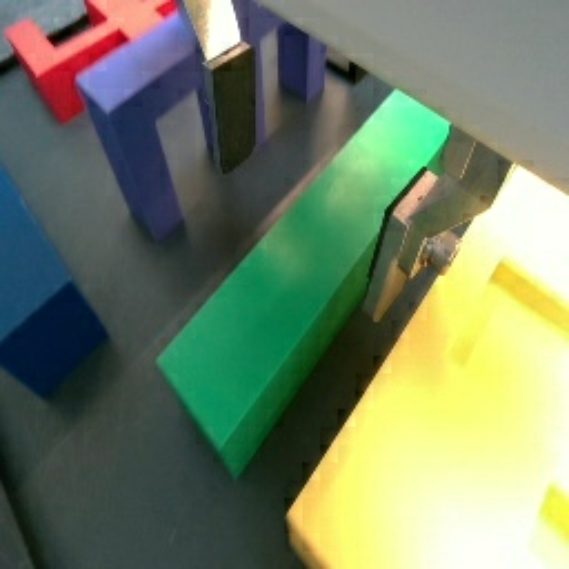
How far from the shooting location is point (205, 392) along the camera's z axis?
0.409 feet

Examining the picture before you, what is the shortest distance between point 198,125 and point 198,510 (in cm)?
19.2

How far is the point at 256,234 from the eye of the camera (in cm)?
20.4

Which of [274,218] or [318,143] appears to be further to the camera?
[318,143]

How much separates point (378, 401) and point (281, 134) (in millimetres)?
177

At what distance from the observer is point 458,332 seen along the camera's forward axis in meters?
0.111

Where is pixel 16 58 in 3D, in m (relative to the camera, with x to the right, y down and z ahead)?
(-0.225, -0.148, 0.298)

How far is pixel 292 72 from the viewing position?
9.94 inches

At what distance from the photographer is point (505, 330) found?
121 mm

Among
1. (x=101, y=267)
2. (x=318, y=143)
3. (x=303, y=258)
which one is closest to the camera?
(x=303, y=258)

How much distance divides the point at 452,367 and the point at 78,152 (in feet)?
0.836

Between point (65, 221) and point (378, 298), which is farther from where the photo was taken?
point (65, 221)

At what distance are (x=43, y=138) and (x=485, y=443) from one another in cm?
30.1

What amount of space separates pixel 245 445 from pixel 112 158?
0.132 m

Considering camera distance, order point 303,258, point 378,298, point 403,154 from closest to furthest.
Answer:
1. point 378,298
2. point 303,258
3. point 403,154

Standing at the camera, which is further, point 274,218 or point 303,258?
point 274,218

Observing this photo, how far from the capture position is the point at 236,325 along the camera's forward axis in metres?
0.136

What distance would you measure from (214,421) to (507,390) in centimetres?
9.7

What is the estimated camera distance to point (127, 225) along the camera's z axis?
0.212m

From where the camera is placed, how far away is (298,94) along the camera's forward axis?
25.9 centimetres

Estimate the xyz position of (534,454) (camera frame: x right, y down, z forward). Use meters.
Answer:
(0.070, 0.034, 0.094)

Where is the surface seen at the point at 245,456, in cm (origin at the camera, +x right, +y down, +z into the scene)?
(-1.3, 5.2, 14.2)

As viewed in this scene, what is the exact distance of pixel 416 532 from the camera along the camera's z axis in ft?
0.286
